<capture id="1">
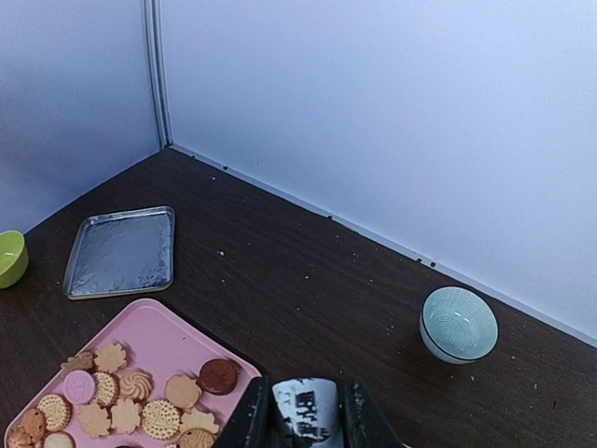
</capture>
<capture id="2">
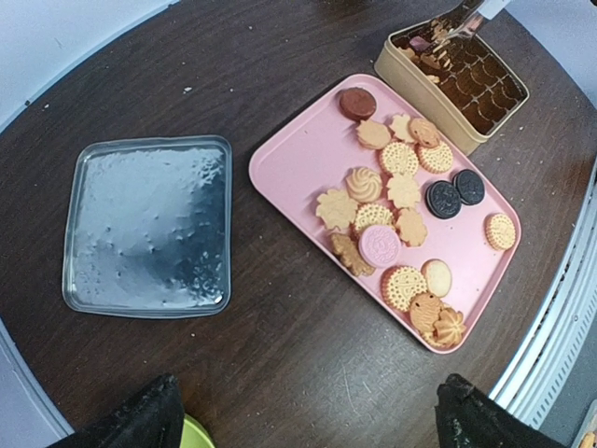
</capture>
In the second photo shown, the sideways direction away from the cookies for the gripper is left.
